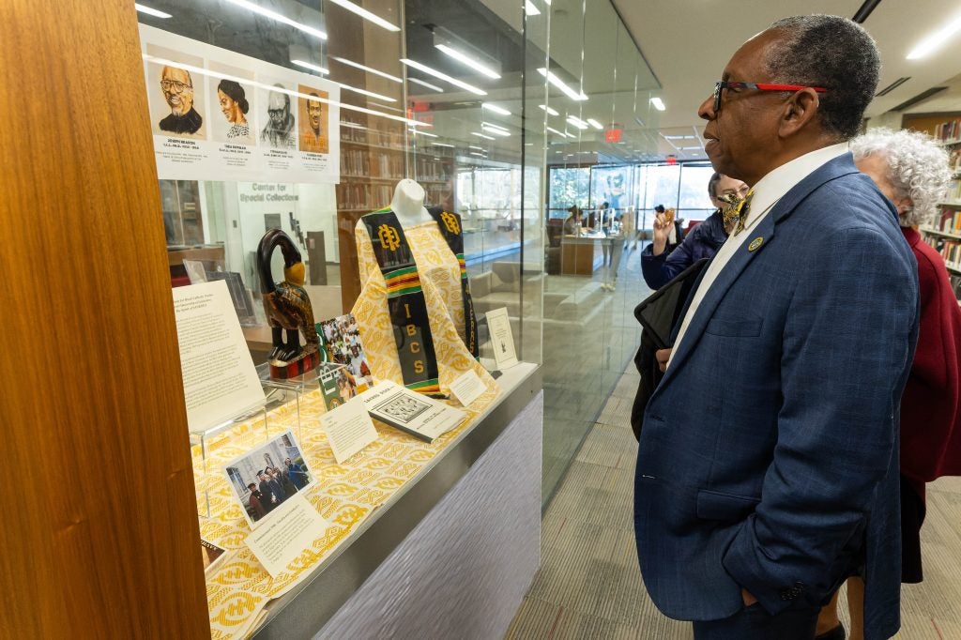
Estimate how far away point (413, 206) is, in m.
1.614
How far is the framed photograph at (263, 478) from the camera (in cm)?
96.0
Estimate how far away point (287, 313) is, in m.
1.340
